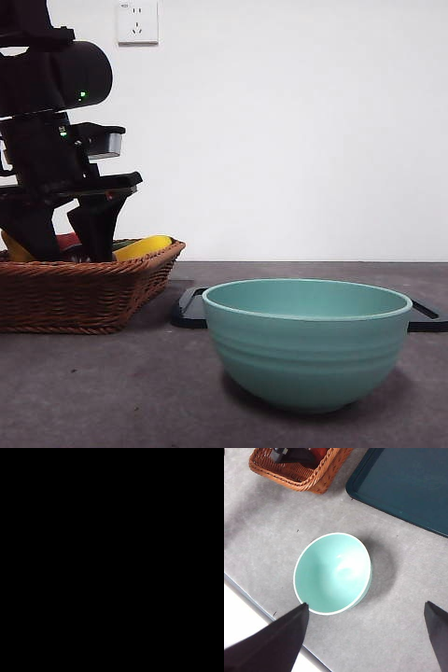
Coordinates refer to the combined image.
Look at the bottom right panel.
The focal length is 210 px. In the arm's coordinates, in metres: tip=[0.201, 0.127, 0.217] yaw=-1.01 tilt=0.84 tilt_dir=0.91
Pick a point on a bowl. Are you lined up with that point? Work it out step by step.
Bowl: at (333, 573)
Spot straight below the gripper: (417, 633)
Gap right in the image ≈ -0.121 m
Gap up in the image ≈ 0.090 m
Image right, in the arm's axes = (cos(yaw), sin(yaw)) = (cos(-1.01), sin(-1.01)) = (0.532, -0.847)
Image up, in the arm's axes = (-sin(yaw), cos(yaw)) = (0.847, 0.532)
Move = gap right * image right + gap up * image up = -0.121 * (0.532, -0.847) + 0.090 * (0.847, 0.532) = (0.012, 0.150) m
Target = tip + move = (0.201, 0.127) + (0.012, 0.150) = (0.213, 0.277) m
Distance to move = sqrt(0.012^2 + 0.150^2) = 0.150 m
Lined up (within 0.02 m)? 0.150 >= 0.02, so no
